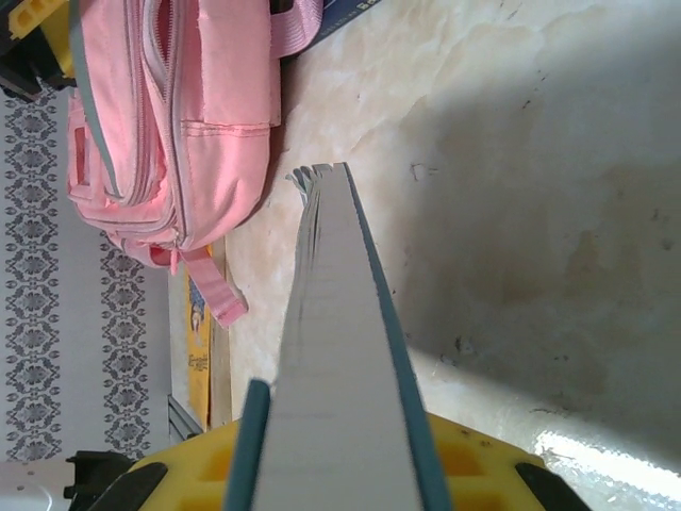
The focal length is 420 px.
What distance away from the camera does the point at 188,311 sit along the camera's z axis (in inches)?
19.86

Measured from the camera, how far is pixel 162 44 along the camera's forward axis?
242mm

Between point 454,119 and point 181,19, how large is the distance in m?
0.174

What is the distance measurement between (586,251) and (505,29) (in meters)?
0.079

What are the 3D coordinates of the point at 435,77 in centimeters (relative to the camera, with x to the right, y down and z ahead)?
(3.8, -7.3, 16.7)

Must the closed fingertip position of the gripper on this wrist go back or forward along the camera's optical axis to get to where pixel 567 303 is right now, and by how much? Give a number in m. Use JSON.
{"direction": "forward", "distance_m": 0.029}

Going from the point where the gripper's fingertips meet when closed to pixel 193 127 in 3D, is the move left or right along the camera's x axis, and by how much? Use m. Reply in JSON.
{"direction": "left", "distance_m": 0.093}

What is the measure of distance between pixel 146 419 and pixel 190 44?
703 mm

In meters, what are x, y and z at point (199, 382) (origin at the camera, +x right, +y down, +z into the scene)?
(-0.161, 0.140, 0.475)

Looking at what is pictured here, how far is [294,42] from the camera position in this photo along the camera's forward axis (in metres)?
0.249

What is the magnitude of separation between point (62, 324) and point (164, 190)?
0.523 meters

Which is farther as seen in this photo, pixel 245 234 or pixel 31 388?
pixel 31 388

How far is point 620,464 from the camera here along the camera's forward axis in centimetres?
11.1

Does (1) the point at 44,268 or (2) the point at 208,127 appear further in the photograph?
(1) the point at 44,268

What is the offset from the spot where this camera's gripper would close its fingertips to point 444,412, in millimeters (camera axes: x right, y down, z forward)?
(41, 25, 73)

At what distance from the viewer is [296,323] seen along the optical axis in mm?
73

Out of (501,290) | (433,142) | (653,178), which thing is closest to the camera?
(653,178)

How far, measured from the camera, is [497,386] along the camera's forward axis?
0.144m

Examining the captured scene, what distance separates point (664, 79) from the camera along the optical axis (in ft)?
0.331

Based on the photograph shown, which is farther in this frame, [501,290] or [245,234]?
[245,234]

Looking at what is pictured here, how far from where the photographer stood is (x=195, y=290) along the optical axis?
0.478 metres

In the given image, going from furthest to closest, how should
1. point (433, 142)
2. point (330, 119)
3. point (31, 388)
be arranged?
point (31, 388) > point (330, 119) > point (433, 142)

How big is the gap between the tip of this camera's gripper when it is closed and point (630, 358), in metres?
0.077

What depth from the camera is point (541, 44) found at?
128mm

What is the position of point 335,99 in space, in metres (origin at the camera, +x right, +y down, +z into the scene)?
(-0.003, -0.090, 0.234)

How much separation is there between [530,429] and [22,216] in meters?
0.813

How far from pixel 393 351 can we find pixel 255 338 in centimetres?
30.3
